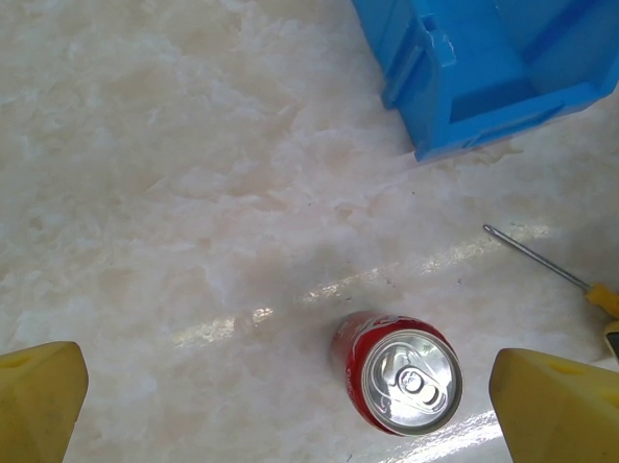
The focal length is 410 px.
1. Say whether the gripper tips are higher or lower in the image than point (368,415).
Higher.
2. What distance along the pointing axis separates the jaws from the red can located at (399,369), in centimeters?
Approx. 9.2 cm.
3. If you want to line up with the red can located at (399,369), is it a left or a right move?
Right.
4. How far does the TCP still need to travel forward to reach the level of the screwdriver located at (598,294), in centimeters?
Approx. 19.8 cm.
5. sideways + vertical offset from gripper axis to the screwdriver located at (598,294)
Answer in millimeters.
Right: 250 mm / down: 127 mm.
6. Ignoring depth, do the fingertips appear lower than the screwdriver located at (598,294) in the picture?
Yes.
